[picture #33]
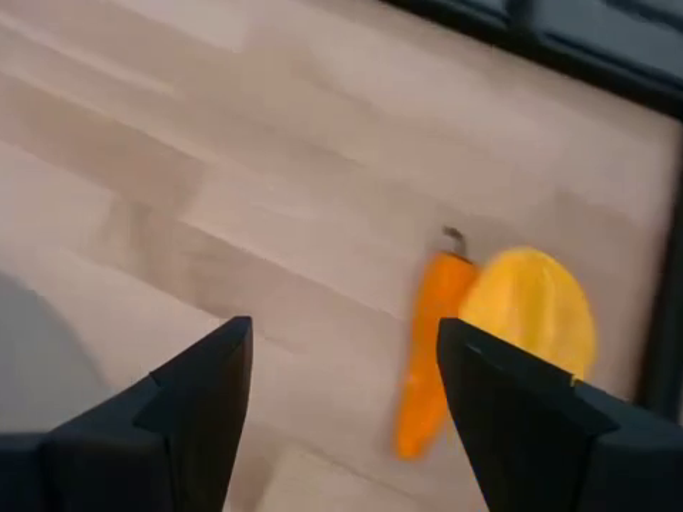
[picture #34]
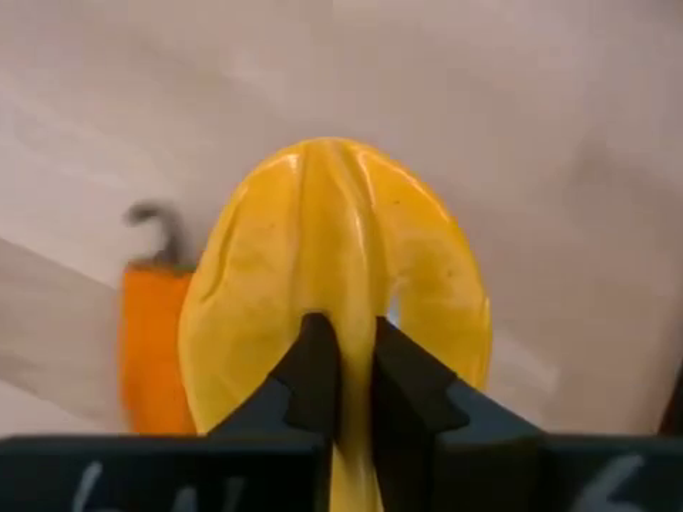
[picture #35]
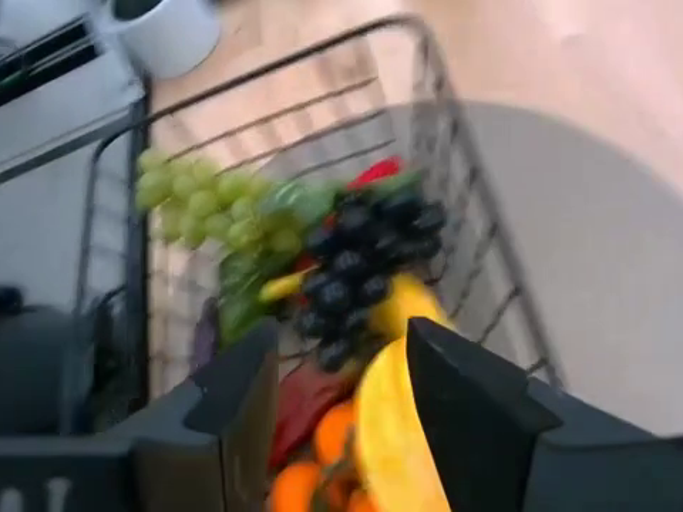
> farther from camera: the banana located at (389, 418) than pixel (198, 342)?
no
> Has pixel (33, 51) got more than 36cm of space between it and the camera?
yes
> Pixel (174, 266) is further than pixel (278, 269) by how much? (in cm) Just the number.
11.6
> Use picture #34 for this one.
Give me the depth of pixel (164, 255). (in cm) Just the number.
16.6
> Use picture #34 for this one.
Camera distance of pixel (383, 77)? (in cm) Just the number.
18.4
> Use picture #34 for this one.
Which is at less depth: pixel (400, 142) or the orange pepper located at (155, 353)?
orange pepper located at (155, 353)
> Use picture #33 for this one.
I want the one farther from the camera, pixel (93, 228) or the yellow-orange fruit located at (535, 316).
pixel (93, 228)
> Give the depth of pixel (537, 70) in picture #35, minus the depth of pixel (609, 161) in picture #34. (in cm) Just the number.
16.6
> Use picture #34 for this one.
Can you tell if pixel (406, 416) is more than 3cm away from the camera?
yes
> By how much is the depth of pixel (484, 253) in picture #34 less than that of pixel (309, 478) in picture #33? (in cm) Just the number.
7.4
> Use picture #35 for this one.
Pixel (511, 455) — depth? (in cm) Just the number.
6.4
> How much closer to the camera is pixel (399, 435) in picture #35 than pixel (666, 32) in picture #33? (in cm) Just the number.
19.0
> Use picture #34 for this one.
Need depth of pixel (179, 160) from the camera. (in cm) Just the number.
16.9
